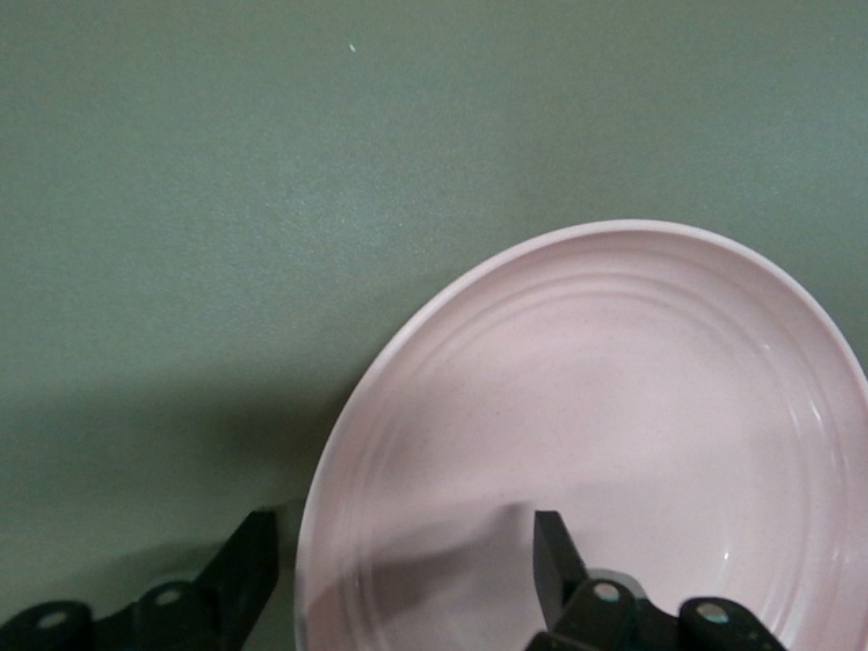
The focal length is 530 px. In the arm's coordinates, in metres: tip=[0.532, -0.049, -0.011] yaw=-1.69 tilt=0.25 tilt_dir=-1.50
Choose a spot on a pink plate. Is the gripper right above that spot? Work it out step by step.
Pink plate: at (634, 379)
Spot straight below the gripper: (405, 530)
Gap right in the picture ≈ 0.078 m
Gap up in the picture ≈ 0.045 m
Picture right, in the arm's axes = (cos(yaw), sin(yaw)) = (cos(-1.69), sin(-1.69)) = (-0.119, -0.993)
Picture up, in the arm's axes = (-sin(yaw), cos(yaw)) = (0.993, -0.119)
Move = gap right × picture right + gap up × picture up = 0.078 × (-0.119, -0.993) + 0.045 × (0.993, -0.119) = (0.035, -0.083) m
Goal = tip + move = (0.532, -0.049) + (0.035, -0.083) = (0.567, -0.132) m
Length of the move = √(0.035² + (-0.083)²) = 0.090 m
Lined up (within 0.02 m)? 0.090 ≥ 0.02, so no
